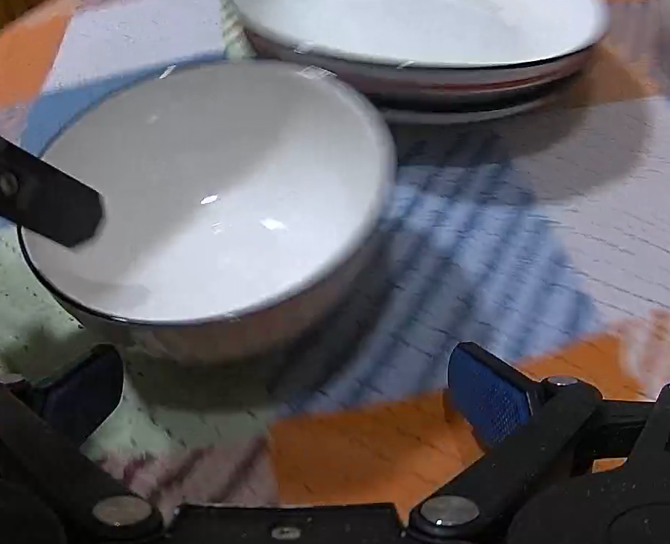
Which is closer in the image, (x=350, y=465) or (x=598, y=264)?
(x=350, y=465)

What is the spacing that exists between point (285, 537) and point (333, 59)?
18.7 cm

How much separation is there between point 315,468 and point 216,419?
37 mm

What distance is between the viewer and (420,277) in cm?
21.2

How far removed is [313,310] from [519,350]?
8.4cm

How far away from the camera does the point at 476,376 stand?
0.124 meters

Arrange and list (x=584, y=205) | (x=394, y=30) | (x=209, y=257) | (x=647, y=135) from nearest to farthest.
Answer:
(x=209, y=257) < (x=584, y=205) < (x=647, y=135) < (x=394, y=30)

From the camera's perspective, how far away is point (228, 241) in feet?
0.651

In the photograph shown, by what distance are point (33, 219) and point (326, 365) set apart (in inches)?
4.20

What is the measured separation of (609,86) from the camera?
0.939ft

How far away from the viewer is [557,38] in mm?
254

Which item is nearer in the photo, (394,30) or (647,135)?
(647,135)

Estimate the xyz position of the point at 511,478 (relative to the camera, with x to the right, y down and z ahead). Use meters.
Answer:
(0.024, 0.028, 0.068)

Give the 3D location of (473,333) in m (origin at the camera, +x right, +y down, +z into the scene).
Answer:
(0.050, 0.023, 0.196)

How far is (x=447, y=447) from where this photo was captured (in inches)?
6.65

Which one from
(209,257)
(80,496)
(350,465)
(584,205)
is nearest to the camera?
(80,496)

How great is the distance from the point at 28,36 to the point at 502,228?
0.382 metres

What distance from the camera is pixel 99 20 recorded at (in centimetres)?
37.0

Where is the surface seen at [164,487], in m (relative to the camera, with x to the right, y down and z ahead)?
(-0.053, 0.070, 0.162)

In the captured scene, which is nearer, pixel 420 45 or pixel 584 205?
pixel 584 205

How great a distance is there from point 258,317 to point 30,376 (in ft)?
0.361

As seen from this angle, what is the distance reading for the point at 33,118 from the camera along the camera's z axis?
0.292 meters

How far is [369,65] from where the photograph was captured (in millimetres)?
203
